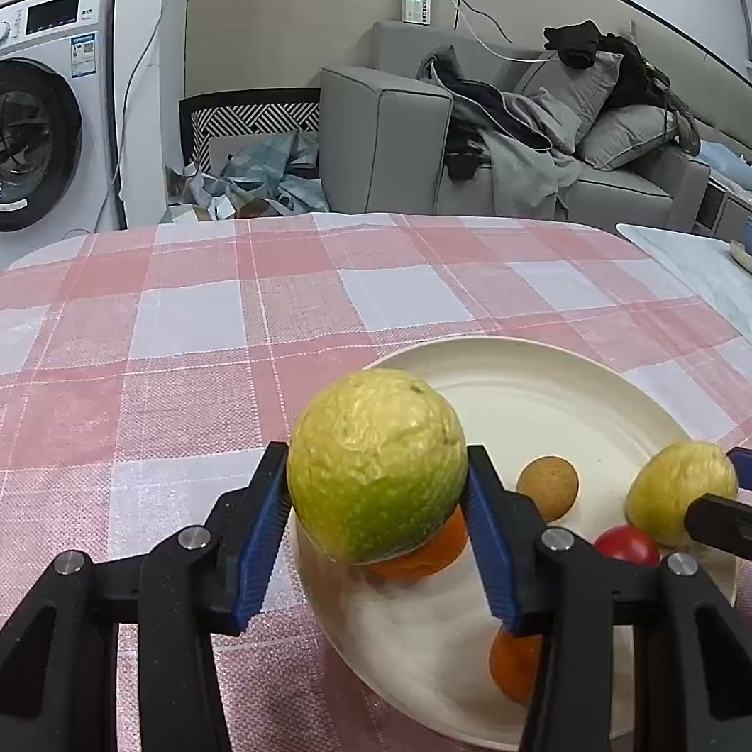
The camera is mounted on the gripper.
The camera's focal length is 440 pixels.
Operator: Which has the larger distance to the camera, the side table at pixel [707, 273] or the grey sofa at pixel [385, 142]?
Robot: The grey sofa
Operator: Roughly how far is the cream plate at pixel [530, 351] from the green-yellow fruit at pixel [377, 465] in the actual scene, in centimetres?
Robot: 19.6 cm
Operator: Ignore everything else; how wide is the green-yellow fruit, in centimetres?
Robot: 4.8 cm
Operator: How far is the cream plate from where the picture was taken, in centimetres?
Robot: 26.8 cm
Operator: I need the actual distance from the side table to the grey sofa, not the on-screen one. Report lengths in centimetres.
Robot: 94.8 cm
